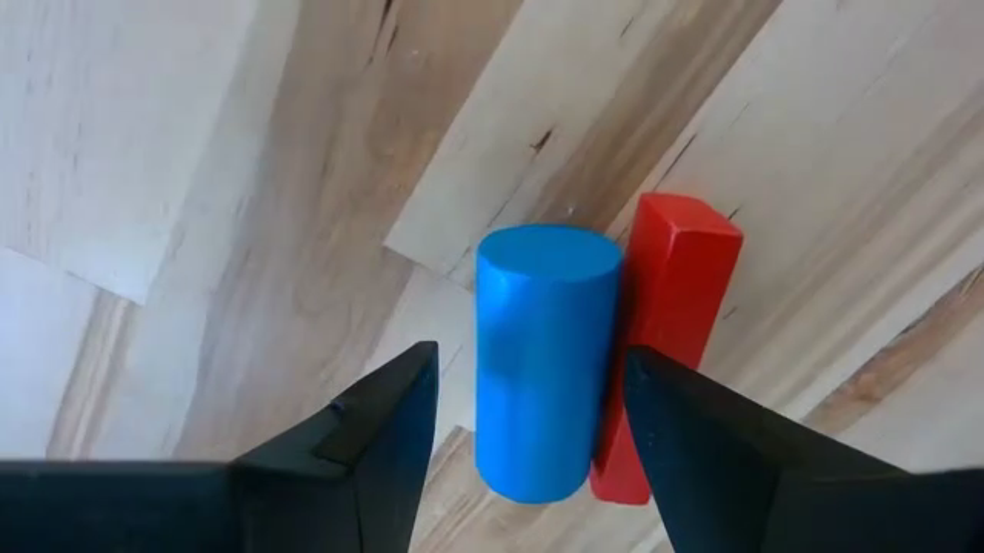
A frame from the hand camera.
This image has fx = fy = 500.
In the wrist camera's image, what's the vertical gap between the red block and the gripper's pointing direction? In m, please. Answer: 0.031m up
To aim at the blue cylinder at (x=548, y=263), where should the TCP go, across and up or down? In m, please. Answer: 0.000m to the right and 0.025m up
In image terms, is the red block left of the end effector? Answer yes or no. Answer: no
